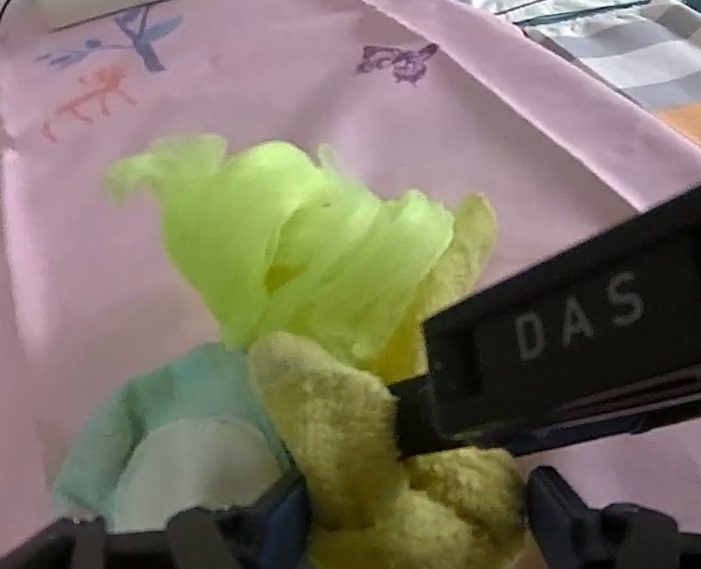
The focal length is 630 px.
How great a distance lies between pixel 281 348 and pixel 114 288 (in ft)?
0.42

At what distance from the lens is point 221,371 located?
0.649 feet

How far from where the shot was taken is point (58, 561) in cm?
8.2

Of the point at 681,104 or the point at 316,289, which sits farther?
the point at 681,104

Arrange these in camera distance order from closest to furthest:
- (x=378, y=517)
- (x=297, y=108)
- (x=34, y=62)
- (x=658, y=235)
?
(x=658, y=235) < (x=378, y=517) < (x=297, y=108) < (x=34, y=62)

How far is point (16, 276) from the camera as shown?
0.817ft

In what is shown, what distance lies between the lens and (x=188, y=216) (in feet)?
0.59

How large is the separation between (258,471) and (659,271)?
13.6 centimetres

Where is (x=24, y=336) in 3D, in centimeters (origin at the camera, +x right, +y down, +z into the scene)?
(-13.3, 1.8, 22.9)

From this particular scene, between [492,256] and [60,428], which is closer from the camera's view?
[60,428]

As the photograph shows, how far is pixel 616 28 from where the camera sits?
0.57m

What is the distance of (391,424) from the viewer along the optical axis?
12.6 cm

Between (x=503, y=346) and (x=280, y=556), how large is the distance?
6.0 cm

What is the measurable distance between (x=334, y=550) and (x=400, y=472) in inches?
0.87

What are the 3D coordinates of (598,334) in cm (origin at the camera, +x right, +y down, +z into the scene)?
(2.9, 0.6, 6.9)

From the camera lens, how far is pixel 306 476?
0.13 meters

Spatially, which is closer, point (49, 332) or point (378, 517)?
point (378, 517)

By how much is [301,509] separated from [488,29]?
0.33m

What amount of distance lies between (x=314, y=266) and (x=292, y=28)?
10.62 inches

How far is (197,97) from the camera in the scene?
0.34m

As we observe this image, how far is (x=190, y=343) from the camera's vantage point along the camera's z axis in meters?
0.22

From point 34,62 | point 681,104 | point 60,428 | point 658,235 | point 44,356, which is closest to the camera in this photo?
point 658,235

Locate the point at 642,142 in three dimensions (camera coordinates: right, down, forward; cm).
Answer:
(14.2, -7.3, 28.1)
